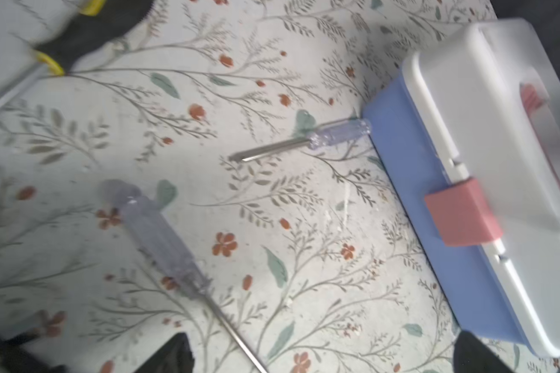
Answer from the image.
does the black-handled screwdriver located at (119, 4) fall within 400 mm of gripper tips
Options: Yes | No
Yes
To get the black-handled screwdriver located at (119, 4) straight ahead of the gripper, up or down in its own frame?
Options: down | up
up
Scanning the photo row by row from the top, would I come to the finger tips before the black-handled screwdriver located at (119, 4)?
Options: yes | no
no
